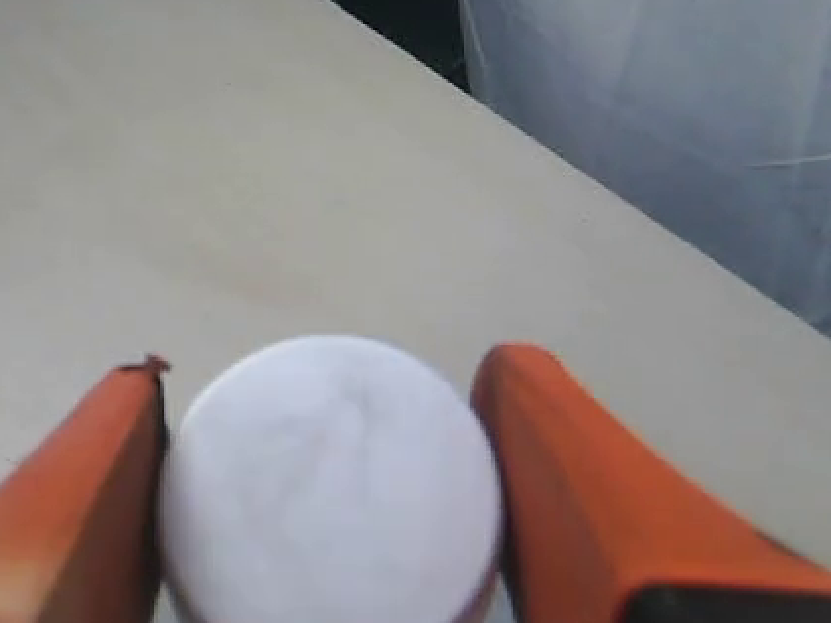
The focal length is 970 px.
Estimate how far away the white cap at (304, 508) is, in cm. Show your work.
Physical size ≈ 3.3 cm
Opposite edges: (160, 508), (500, 508)
Apparent size = 500 - 160 = 340 px
Distance from the camera = focal length * physical size / apparent size = 970 * 3.3 / 340 = 9.4 cm
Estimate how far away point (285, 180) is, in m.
0.553
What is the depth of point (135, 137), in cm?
57.6
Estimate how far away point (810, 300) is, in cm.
56.0
